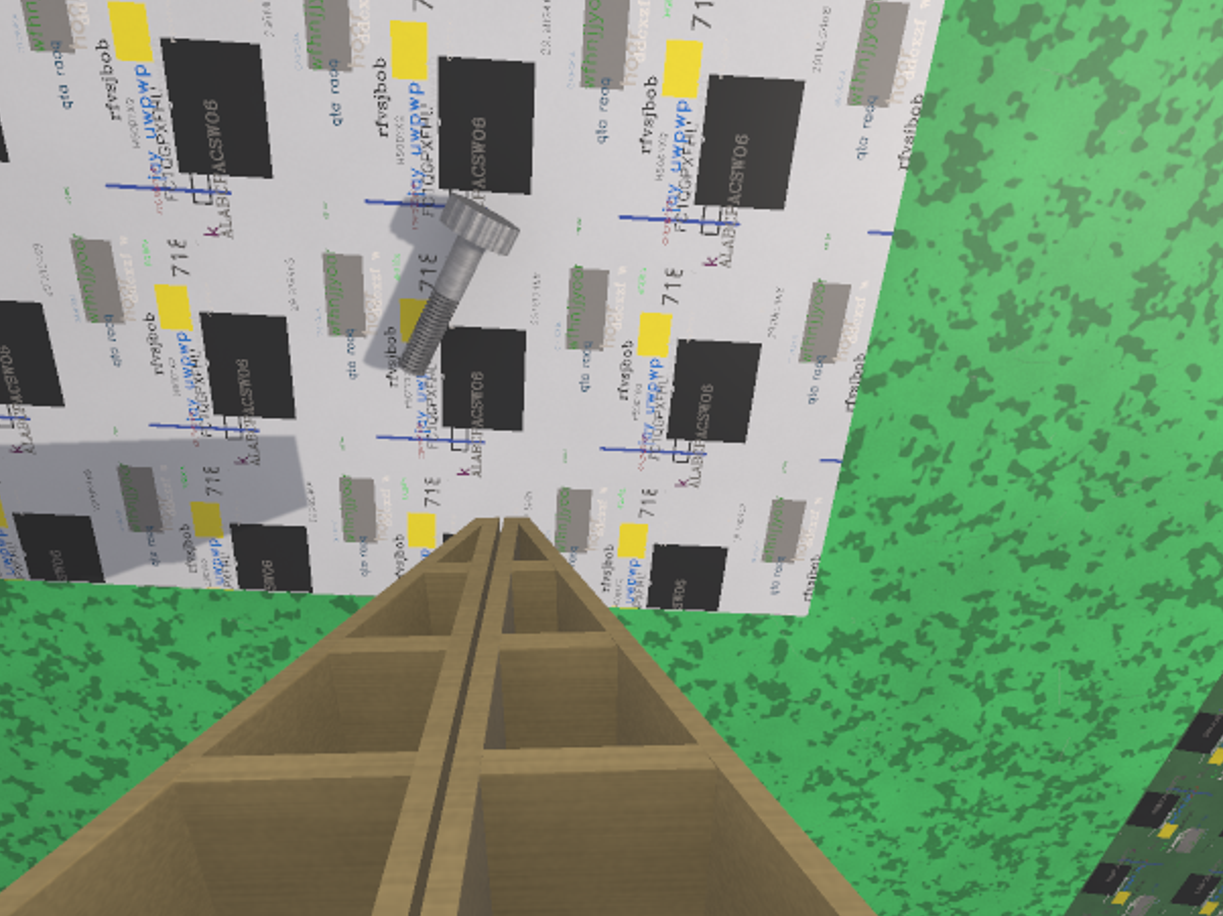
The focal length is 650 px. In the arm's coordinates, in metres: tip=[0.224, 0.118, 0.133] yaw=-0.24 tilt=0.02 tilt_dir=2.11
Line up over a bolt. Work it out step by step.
Bolt: pixel (456, 275)
Going straight down, the gripper lands at: (525, 442)
Gap right in the image ≈ -0.010 m
Gap up in the image ≈ 0.039 m
Image right, in the arm's axes = (cos(yaw), sin(yaw)) = (cos(-0.24), sin(-0.24)) = (0.971, -0.238)
Image up, in the arm's axes = (-sin(yaw), cos(yaw)) = (0.238, 0.971)
Move = gap right × image right + gap up × image up = -0.010 × (0.971, -0.238) + 0.039 × (0.238, 0.971) = (0.000, 0.040) m
Goal = tip + move = (0.224, 0.118) + (0.000, 0.040) = (0.224, 0.158) m
Distance to move = √(0.000² + 0.040²) = 0.040 m
Lined up before moving (within 0.02 m)? 0.040 ≥ 0.02, so no
